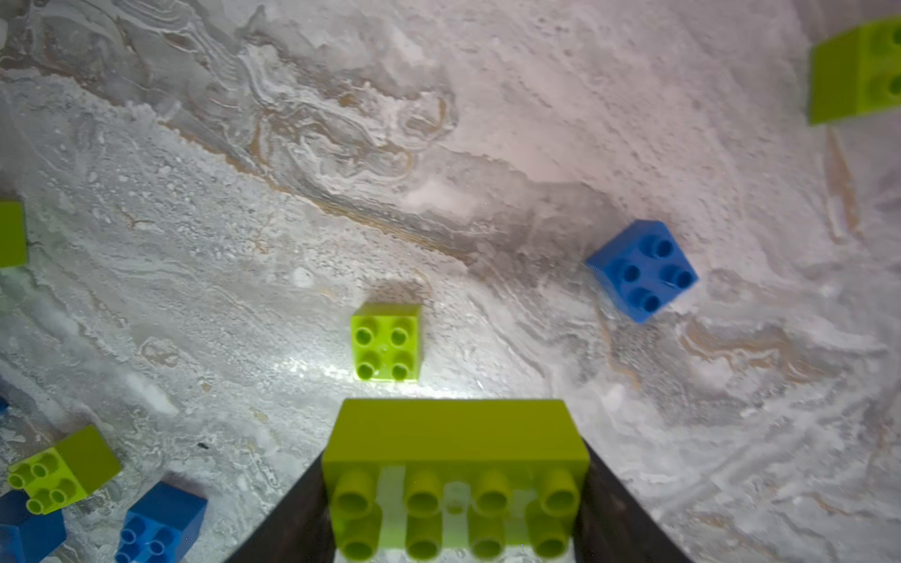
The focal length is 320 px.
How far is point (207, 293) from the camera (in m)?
0.169
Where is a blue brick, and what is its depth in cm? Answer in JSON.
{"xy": [643, 268], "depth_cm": 13.6}
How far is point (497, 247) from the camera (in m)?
0.160
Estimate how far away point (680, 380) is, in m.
0.170
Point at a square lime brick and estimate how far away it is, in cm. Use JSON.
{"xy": [383, 323], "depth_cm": 14.8}
